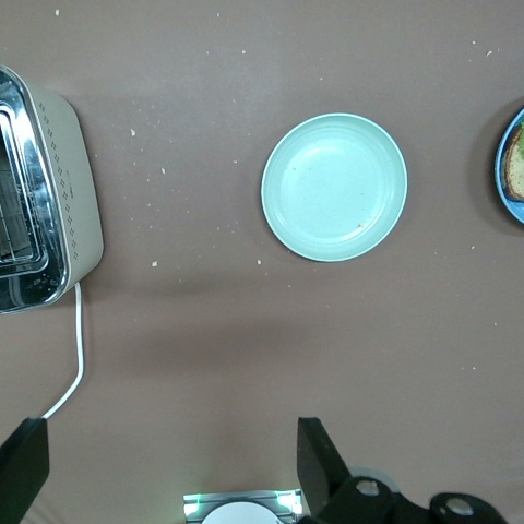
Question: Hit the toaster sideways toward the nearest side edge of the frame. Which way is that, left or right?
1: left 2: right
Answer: 1: left

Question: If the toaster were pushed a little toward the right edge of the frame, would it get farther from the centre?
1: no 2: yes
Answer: 1: no

